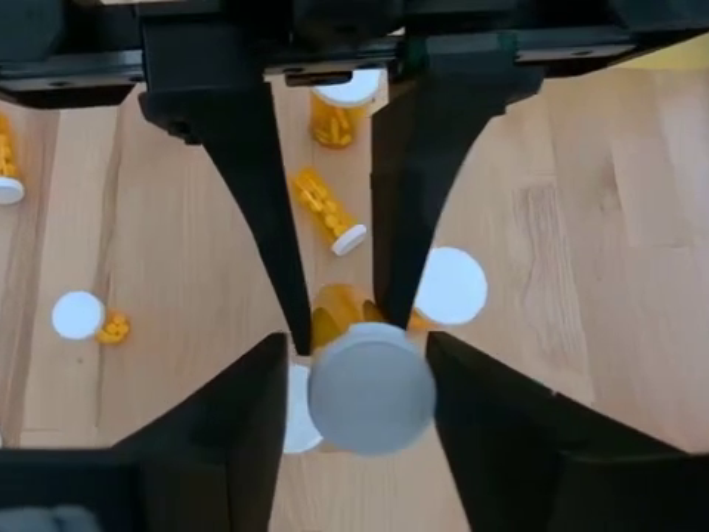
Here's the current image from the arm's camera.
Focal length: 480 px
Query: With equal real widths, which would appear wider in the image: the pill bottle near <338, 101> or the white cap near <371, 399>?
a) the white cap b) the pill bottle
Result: a)
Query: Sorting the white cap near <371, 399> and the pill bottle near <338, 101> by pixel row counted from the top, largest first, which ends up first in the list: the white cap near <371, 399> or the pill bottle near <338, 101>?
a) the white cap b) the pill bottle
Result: a)
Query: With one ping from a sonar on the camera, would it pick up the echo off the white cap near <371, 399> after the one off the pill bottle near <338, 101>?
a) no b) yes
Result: a)
